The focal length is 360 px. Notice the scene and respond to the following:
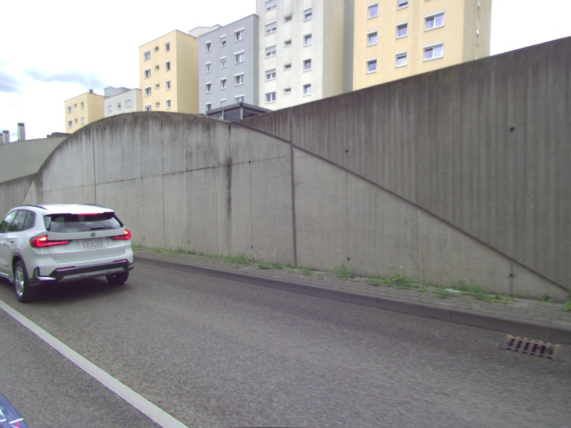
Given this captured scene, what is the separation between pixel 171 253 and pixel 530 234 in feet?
23.7

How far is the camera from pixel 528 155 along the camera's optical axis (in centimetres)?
485

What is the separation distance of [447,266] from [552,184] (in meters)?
1.70

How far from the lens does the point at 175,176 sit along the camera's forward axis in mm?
10246

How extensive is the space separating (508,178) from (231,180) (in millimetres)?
5726

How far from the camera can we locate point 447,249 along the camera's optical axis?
219 inches

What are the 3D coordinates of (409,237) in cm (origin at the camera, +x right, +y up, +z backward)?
(202, -37, -593)

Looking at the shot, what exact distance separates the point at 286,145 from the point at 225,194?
226cm

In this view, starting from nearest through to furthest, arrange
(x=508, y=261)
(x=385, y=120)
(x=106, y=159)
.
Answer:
(x=508, y=261), (x=385, y=120), (x=106, y=159)

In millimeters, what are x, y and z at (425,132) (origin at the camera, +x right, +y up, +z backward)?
(2180, 1232, -5668)

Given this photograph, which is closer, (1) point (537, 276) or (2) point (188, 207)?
(1) point (537, 276)

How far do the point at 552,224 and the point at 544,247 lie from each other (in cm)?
31

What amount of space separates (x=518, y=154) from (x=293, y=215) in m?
3.97

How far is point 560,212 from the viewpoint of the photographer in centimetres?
469

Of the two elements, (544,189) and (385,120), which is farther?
(385,120)

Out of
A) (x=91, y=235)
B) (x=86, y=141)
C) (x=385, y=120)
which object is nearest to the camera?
(x=91, y=235)

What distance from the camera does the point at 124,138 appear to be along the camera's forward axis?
12.1m

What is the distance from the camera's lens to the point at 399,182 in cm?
597

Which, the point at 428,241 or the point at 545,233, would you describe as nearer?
the point at 545,233

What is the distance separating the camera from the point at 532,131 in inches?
190

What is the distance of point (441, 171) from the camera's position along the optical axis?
5560 mm

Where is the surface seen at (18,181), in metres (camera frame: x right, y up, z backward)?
(-16.53, 1.95, -21.30)

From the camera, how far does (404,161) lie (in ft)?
19.4
